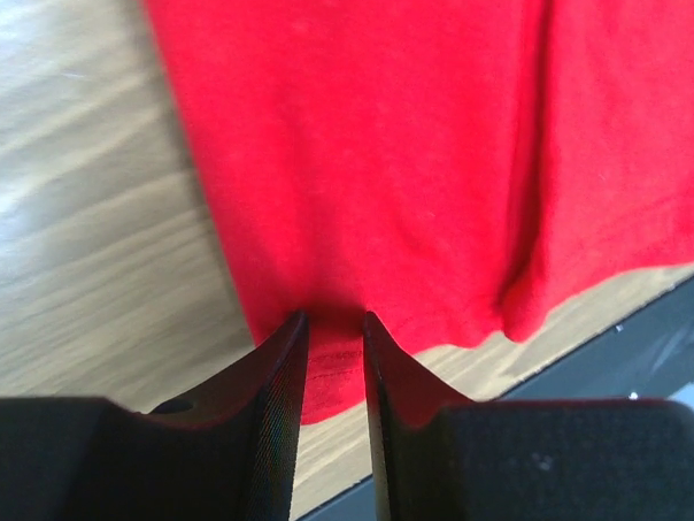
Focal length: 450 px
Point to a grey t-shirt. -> This image doesn't seem to have a grey t-shirt in it.
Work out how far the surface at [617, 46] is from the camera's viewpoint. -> 15.2cm
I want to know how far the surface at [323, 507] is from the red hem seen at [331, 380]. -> 9.2cm
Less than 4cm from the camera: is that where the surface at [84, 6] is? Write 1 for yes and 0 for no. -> 0
